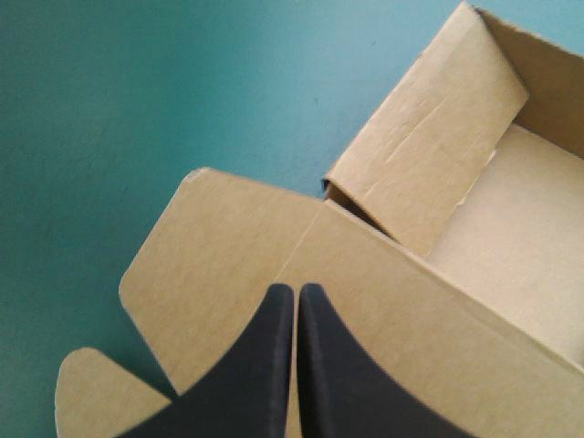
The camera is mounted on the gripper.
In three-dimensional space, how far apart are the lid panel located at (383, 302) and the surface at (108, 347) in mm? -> ~231 mm
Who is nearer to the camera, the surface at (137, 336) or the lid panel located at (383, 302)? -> The lid panel located at (383, 302)
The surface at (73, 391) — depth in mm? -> ~338 mm
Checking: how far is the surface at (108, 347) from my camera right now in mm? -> ~369 mm
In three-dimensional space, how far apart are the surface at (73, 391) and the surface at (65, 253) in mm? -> ~119 mm
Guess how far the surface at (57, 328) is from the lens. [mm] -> ~377 mm
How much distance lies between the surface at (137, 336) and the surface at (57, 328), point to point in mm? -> ~68 mm
